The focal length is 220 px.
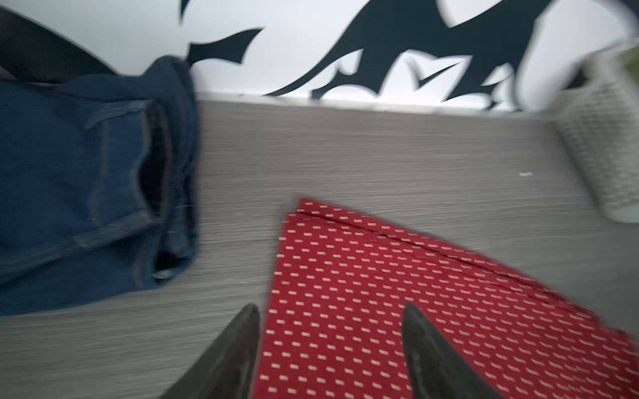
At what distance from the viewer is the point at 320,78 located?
34.8 centimetres

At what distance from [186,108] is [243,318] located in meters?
0.280

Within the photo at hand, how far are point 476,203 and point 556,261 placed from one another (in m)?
0.127

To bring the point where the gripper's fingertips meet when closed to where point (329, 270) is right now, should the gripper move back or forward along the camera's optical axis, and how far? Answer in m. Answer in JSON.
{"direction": "forward", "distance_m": 0.162}

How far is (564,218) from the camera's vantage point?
0.339m

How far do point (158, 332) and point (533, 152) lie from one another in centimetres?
57.2

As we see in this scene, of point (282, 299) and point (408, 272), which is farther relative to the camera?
point (408, 272)

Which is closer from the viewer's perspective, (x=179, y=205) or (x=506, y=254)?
(x=179, y=205)

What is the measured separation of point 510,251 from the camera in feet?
0.998

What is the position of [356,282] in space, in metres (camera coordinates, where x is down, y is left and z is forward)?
(0.097, -0.034, 0.255)

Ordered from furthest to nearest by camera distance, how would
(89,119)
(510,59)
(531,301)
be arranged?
(510,59) > (531,301) > (89,119)

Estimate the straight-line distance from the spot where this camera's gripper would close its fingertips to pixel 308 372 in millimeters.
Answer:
170

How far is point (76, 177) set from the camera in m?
0.201

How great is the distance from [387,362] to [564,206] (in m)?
0.358

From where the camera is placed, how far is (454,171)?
34.1 centimetres

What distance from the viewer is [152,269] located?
0.193 metres

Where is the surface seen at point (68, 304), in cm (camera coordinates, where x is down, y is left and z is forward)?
(9.3, 22.7, 19.6)

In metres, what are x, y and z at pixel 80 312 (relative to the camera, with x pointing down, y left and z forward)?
(0.106, 0.230, 0.209)

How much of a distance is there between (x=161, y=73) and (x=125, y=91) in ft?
0.148

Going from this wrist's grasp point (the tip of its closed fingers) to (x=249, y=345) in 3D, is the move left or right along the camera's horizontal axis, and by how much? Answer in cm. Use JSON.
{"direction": "left", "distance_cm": 2.9}

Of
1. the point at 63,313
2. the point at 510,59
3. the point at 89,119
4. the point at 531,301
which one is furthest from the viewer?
the point at 510,59

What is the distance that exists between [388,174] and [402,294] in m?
0.147

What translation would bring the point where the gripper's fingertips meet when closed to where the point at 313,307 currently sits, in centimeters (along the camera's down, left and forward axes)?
(6.5, 1.4, 14.5)

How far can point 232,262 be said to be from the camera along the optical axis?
0.245m

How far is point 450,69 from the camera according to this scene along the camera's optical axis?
1.162ft

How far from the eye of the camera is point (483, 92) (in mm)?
403

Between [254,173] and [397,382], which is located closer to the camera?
[397,382]
